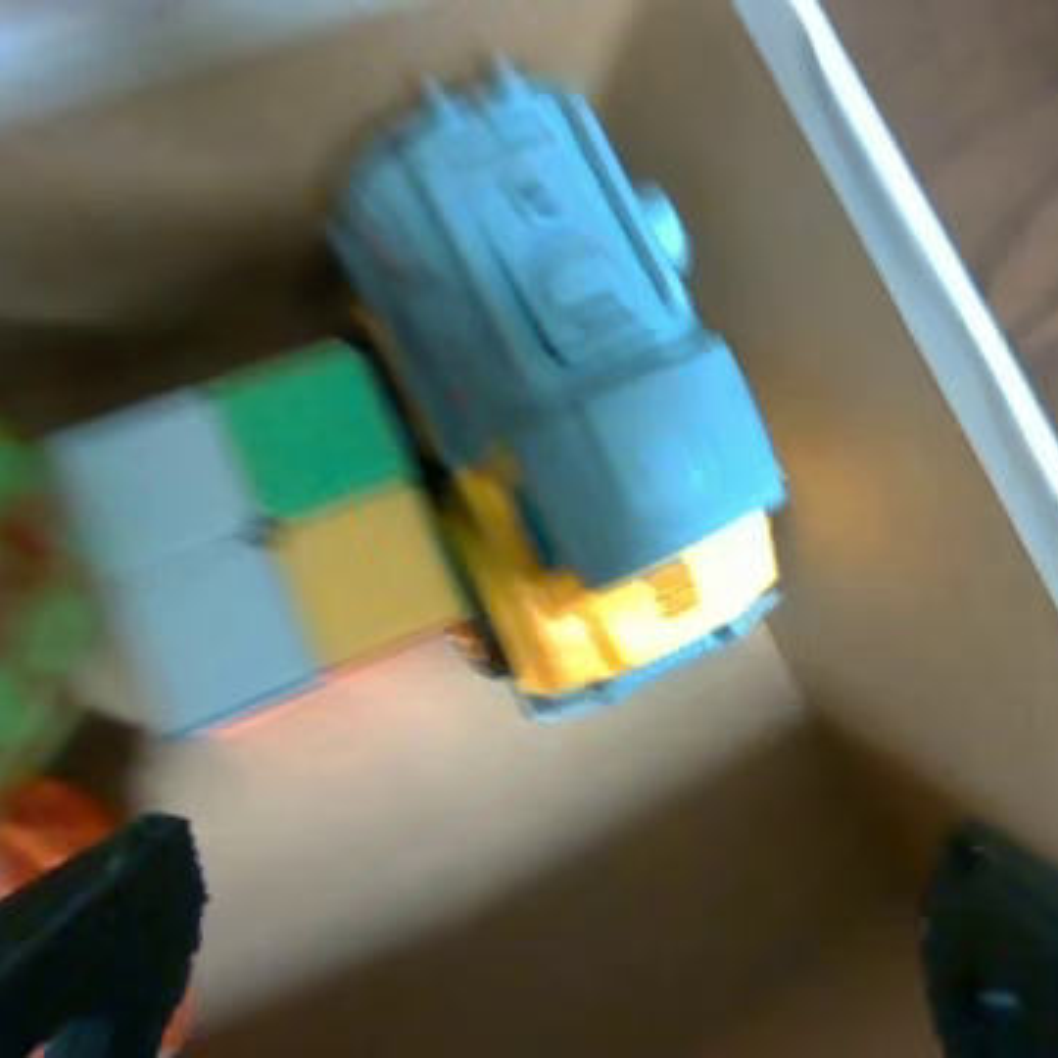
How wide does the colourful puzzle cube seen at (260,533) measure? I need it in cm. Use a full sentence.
The colourful puzzle cube seen at (260,533) is roughly 4.8 centimeters across.
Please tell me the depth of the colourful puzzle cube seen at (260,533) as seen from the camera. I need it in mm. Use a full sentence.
Seen from the camera, the colourful puzzle cube seen at (260,533) lies at a depth of 146 millimeters.
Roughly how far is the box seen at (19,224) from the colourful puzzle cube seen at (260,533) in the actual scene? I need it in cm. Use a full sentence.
Going straight from the box seen at (19,224) to the colourful puzzle cube seen at (260,533) covers 6.0 centimeters.
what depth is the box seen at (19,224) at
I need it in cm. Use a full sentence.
From the lens, the box seen at (19,224) is about 14.5 centimeters away.
